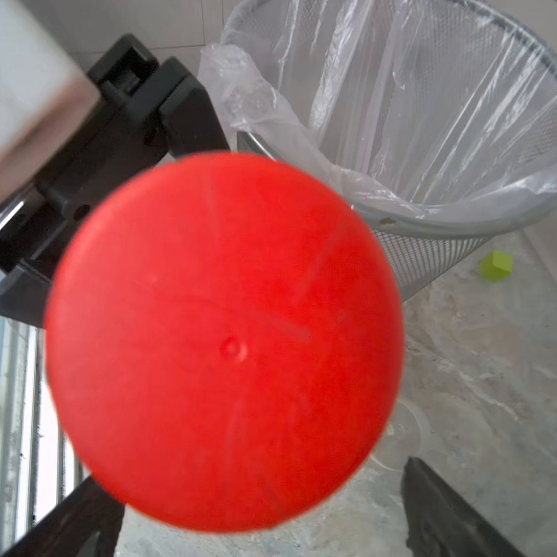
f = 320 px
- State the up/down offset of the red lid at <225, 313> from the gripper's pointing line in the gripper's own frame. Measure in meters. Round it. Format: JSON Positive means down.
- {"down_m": -0.06}
